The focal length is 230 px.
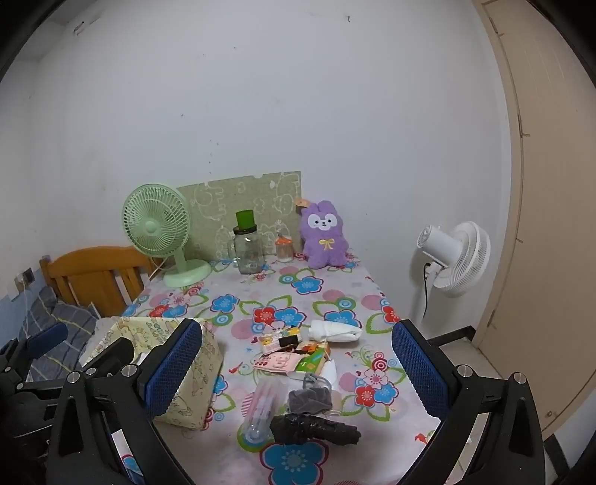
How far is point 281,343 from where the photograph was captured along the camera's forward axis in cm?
37.0

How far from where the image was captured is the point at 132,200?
0.490 m

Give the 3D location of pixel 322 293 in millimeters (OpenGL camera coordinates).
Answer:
(64, -92, -556)

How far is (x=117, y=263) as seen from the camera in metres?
0.744

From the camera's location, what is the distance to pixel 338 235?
691 mm

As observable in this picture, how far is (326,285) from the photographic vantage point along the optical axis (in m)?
0.592

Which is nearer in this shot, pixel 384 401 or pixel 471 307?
pixel 384 401

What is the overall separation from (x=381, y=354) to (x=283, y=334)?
6.91 inches

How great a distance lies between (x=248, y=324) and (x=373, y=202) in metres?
0.589

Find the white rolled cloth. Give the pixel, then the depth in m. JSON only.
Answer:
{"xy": [335, 331], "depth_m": 0.350}

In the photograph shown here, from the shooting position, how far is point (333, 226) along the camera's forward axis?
2.261 ft

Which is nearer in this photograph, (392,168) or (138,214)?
(138,214)

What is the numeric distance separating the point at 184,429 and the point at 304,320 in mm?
317

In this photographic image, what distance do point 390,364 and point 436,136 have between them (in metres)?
0.825

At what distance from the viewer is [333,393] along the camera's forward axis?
296 mm

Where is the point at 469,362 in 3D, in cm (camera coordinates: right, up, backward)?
(101.8, -62.7, -95.4)

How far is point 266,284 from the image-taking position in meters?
0.623

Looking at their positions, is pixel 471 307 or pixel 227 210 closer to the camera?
pixel 227 210
